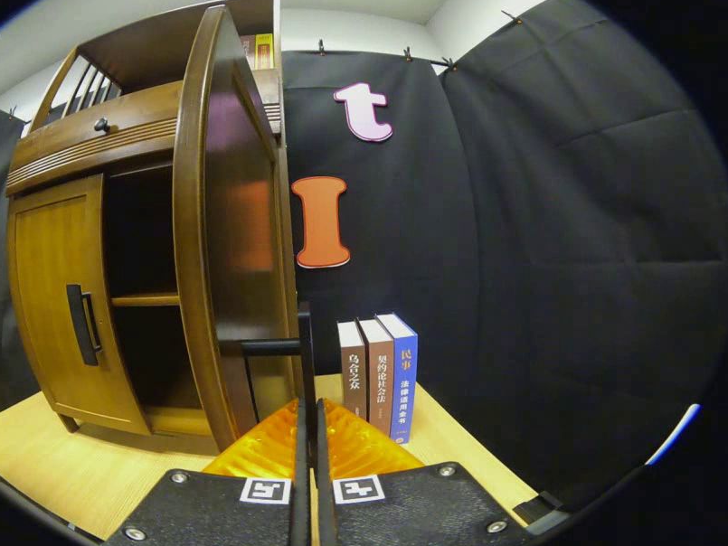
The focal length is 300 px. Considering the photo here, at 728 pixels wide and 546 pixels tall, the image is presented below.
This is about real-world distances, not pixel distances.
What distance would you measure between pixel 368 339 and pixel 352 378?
4.2cm

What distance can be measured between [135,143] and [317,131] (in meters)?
0.50

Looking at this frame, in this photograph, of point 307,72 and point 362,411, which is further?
point 307,72

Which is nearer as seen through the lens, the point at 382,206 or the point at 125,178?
the point at 125,178

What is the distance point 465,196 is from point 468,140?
23.2 cm

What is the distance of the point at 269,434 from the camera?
0.09 m

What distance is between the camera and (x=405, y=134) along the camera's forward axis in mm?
644

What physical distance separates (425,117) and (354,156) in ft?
0.86

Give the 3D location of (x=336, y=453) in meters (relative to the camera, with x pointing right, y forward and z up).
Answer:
(-0.005, 0.084, -0.072)

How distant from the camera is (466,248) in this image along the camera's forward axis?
0.71 m

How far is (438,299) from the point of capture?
69.5 centimetres

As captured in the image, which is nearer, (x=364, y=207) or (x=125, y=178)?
(x=125, y=178)

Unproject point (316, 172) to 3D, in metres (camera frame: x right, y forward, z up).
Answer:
(-0.098, 0.594, 0.251)

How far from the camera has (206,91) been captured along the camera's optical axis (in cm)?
9.0

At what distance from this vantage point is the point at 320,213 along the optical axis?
0.60m

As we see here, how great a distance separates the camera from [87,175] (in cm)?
16.4

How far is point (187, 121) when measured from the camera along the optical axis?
0.296 ft

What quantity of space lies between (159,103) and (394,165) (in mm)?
543

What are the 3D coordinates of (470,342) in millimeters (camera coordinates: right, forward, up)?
(298, 737, -210)

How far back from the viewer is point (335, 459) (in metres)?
0.08

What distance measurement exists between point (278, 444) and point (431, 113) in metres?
0.84
